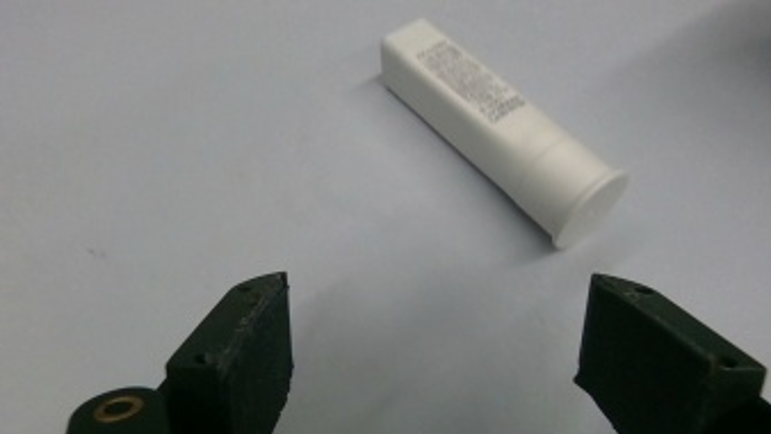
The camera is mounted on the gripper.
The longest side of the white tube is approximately 0.091 m.
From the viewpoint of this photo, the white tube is 0.143 m away.
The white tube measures 0.024 m across.
